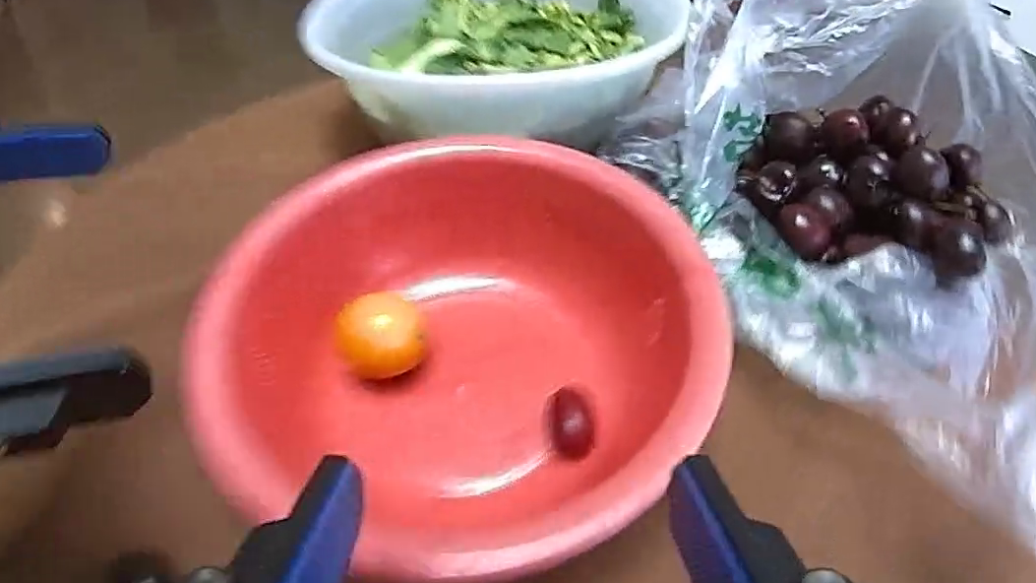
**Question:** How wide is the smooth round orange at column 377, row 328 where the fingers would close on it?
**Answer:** about 3.6 centimetres

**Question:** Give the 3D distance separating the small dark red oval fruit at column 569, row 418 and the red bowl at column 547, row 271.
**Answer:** about 8.0 centimetres

